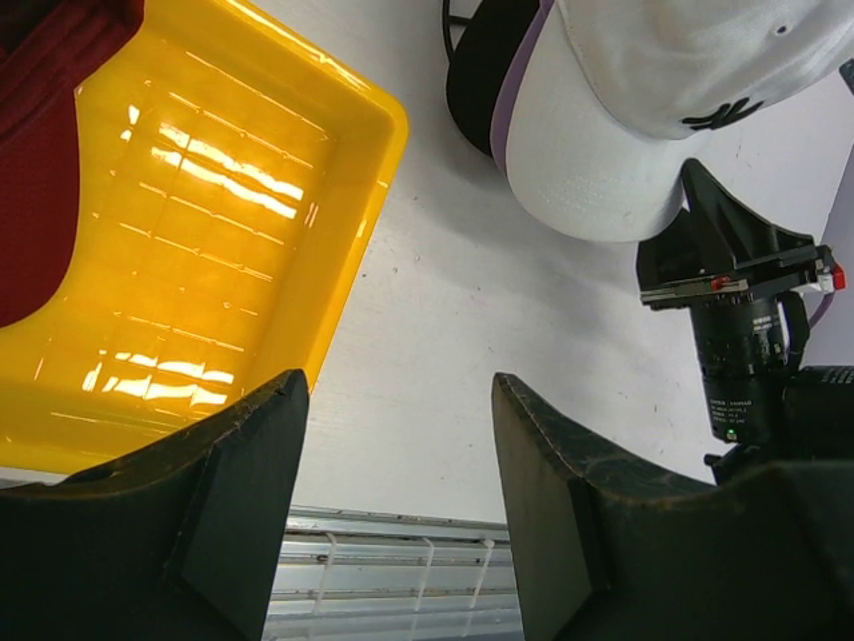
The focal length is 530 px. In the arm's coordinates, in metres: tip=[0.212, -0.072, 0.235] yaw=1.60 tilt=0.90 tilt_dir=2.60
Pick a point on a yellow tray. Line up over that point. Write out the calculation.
Yellow tray: pixel (202, 267)
Going straight down, the gripper lands at: (214, 304)
Gap right in the image ≈ -0.006 m
Gap up in the image ≈ 0.023 m
Image right, in the arm's axes = (cos(yaw), sin(yaw)) = (cos(1.60), sin(1.60)) = (-0.029, 1.000)
Image up, in the arm's axes = (-sin(yaw), cos(yaw)) = (-1.000, -0.029)
Move = gap right × image right + gap up × image up = -0.006 × (-0.029, 1.000) + 0.023 × (-1.000, -0.029) = (-0.023, -0.007) m
New position = tip + move = (0.212, -0.072) + (-0.023, -0.007) = (0.189, -0.079) m
Distance to move = √((-0.023)² + (-0.007)²) = 0.024 m
Lined up before the move (within 0.02 m)? 0.024 ≥ 0.02, so no
